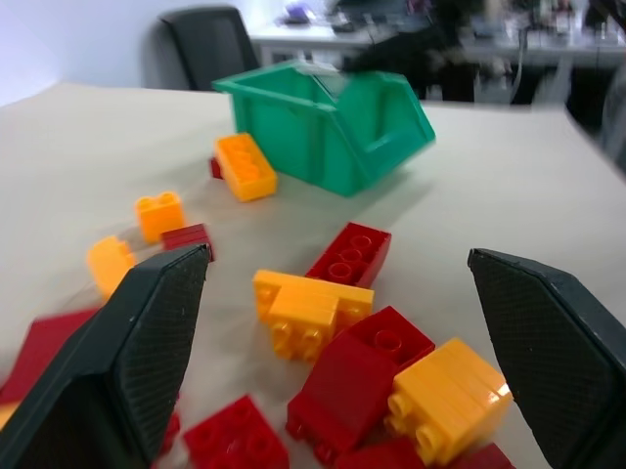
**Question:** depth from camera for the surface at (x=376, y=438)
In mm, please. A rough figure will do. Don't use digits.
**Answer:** One hundred fifty-two millimetres.

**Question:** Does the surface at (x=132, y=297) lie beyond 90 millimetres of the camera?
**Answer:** No.

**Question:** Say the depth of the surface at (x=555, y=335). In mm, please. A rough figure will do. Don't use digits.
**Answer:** Sixty-eight millimetres.

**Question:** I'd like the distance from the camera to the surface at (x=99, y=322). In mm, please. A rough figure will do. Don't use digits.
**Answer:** Sixty-three millimetres.

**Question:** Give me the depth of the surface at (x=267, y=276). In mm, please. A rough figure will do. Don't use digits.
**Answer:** Two hundred two millimetres.

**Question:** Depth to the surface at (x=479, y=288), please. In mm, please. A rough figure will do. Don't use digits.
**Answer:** Ninety-nine millimetres.

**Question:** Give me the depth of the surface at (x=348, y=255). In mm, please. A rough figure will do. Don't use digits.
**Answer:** Two hundred twenty-nine millimetres.

